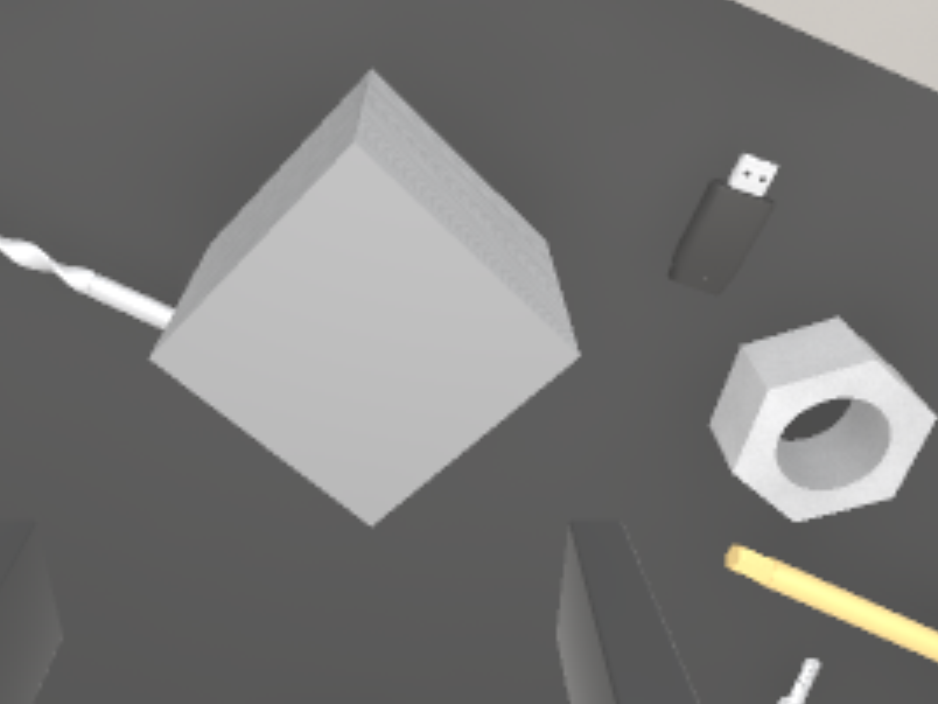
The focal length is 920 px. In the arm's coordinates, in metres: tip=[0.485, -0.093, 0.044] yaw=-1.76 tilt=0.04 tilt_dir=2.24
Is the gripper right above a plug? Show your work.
Plug: at (722, 225)
Going straight down, the gripper lands at: (349, 323)
Error right in the picture ≈ 0.075 m
Error up in the picture ≈ 0.001 m
Picture right, in the arm's axes = (cos(yaw), sin(yaw)) = (cos(-1.76), sin(-1.76)) = (-0.188, -0.982)
Picture up, in the arm's axes = (-sin(yaw), cos(yaw)) = (0.982, -0.188)
Move = error right × picture right + error up × picture up = 0.075 × (-0.188, -0.982) + 0.001 × (0.982, -0.188) = (-0.013, -0.074) m
Goal = tip + move = (0.485, -0.093) + (-0.013, -0.074) = (0.472, -0.167) m
Length of the move = √((-0.013)² + (-0.074)²) = 0.075 m
Lined up (within 0.02 m)? 0.075 ≥ 0.02, so no
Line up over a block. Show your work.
Block: at (372, 309)
Going straight down, the gripper lands at: (349, 323)
Error right in the picture ≈ 0.005 m
Error up in the picture ≈ 0.003 m
Picture right, in the arm's axes = (cos(yaw), sin(yaw)) = (cos(-1.76), sin(-1.76)) = (-0.188, -0.982)
Picture up, in the arm's axes = (-sin(yaw), cos(yaw)) = (0.982, -0.188)
Move = error right × picture right + error up × picture up = 0.005 × (-0.188, -0.982) + 0.003 × (0.982, -0.188) = (0.002, -0.005) m
Goal = tip + move = (0.485, -0.093) + (0.002, -0.005) = (0.487, -0.098) m
Length of the move = √(0.002² + (-0.005)²) = 0.005 m
Lined up before the move (within 0.02 m)? 0.005 < 0.02, so yes
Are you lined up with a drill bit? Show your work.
Drill bit: at (68, 274)
Going straight down, the gripper lands at: (349, 323)
Error right in the picture ≈ -0.066 m
Error up in the picture ≈ -0.013 m, after correcting for the viewing angle (in raw pixels, the point is above the landing spot)
Picture right, in the arm's axes = (cos(yaw), sin(yaw)) = (cos(-1.76), sin(-1.76)) = (-0.188, -0.982)
Picture up, in the arm's axes = (-sin(yaw), cos(yaw)) = (0.982, -0.188)
Move = error right × picture right + error up × picture up = -0.066 × (-0.188, -0.982) + (-0.013) × (0.982, -0.188) = (0.000, 0.067) m
Goal = tip + move = (0.485, -0.093) + (0.000, 0.067) = (0.485, -0.026) m
Length of the move = √(0.000² + 0.067²) = 0.067 m
Lined up (within 0.02 m)? 0.067 ≥ 0.02, so no
